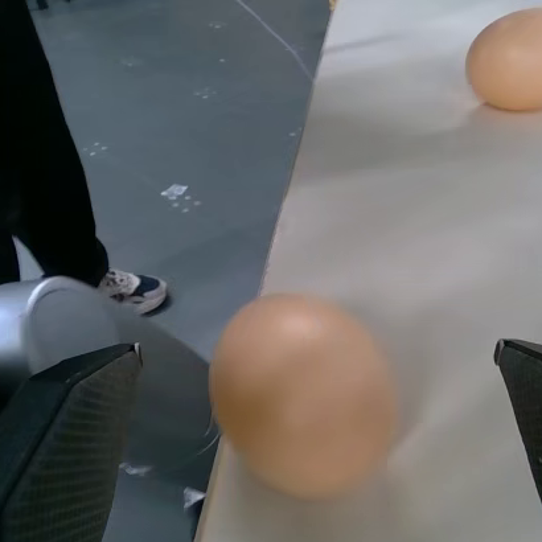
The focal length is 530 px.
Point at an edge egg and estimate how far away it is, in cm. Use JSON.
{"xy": [303, 395], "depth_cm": 11.9}
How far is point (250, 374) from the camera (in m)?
0.122
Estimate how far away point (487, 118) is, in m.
0.227
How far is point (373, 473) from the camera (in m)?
0.128
